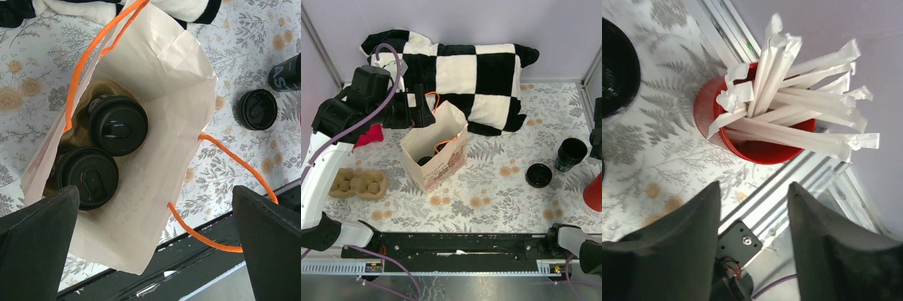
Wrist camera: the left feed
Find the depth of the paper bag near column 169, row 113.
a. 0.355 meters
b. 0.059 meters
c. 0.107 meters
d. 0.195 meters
a.
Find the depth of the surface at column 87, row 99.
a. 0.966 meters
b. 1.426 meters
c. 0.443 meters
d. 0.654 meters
c.
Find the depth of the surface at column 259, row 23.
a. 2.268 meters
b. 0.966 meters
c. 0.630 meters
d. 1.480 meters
c.
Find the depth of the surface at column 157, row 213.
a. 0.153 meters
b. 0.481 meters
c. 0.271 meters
c.
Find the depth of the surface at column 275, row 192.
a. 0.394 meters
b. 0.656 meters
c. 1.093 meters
b.
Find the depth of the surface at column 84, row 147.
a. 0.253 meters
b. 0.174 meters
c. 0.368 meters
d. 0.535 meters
c.
